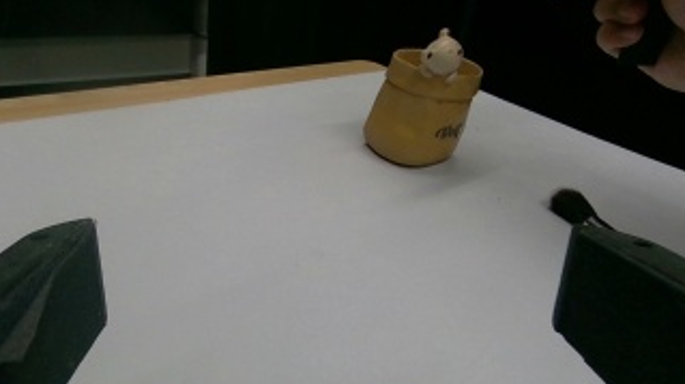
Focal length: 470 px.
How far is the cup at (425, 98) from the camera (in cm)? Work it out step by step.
Real span ≈ 9.9 cm
Edges: (399, 163), (450, 38)
Span in the image = sqrt((450 - 399)^2 + (163 - 38)^2) = 135 px
Distance = focal length * real span / span in the image = 470 * 9.9 / 135 = 34.5 cm
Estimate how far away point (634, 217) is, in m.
0.366
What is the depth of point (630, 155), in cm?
47.5
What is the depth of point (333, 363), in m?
0.212
